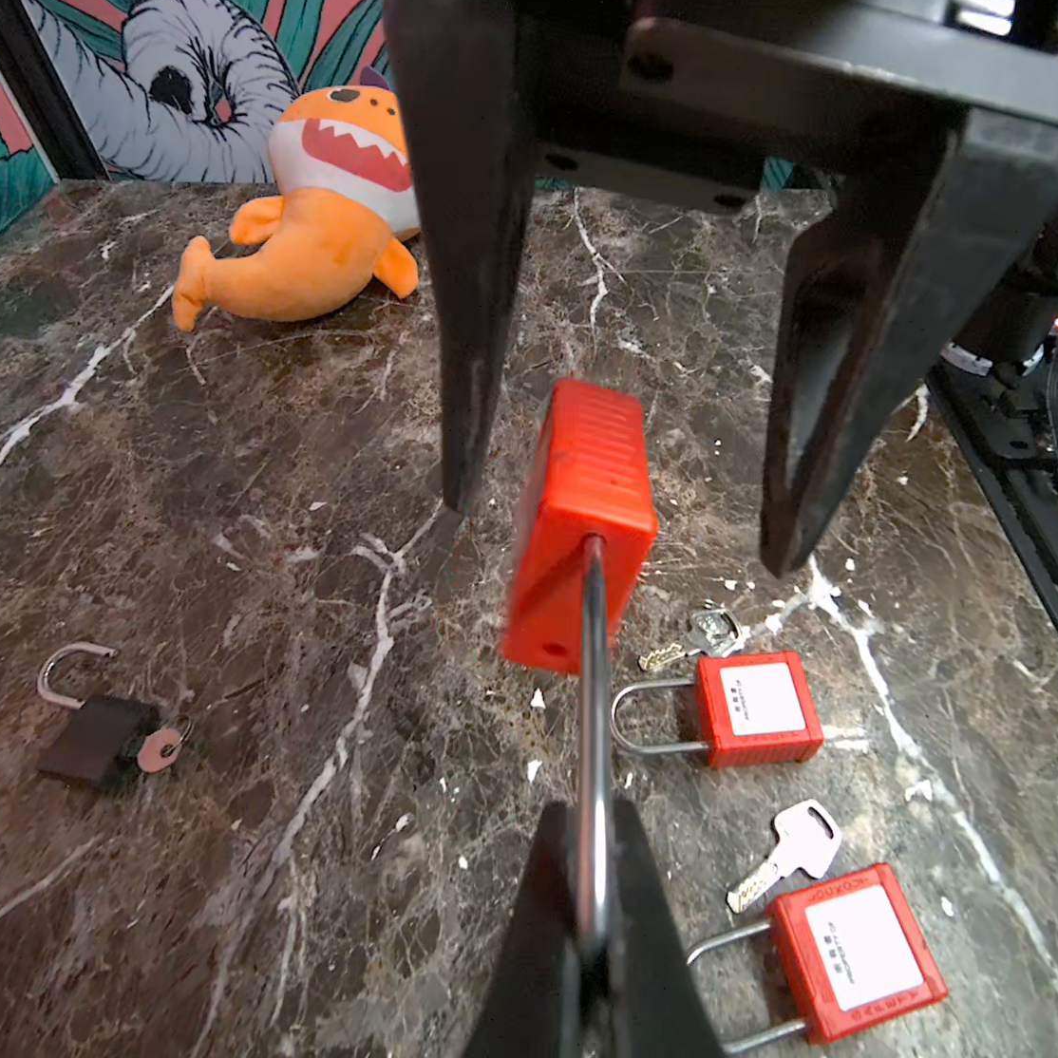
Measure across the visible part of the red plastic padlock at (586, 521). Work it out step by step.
Actual span ~ 5.4 cm
Endpoints: (542, 668), (625, 396)
Span in pixels = sqrt((625 - 542)**2 + (668 - 396)**2) = 284 px
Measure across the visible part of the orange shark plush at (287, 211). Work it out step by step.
Actual span ~ 13.6 cm
Endpoints: (275, 125), (303, 318)
Span in pixels = sqrt((303 - 275)**2 + (318 - 125)**2) = 195 px
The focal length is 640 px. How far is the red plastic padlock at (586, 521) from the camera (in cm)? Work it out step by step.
Depth = focal length * actual span / span in pixels = 640 * 5.4 / 284 = 12.2 cm
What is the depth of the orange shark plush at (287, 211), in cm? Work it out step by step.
Depth = focal length * actual span / span in pixels = 640 * 13.6 / 195 = 44.6 cm
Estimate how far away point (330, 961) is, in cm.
22.6
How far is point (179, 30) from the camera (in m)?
0.57
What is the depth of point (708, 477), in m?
0.38
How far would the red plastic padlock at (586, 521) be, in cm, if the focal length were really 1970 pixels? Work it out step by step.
Depth = focal length * actual span / span in pixels = 1970 * 5.4 / 284 = 37.5 cm
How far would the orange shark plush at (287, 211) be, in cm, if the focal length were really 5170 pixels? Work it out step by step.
Depth = focal length * actual span / span in pixels = 5170 * 13.6 / 195 = 360.6 cm
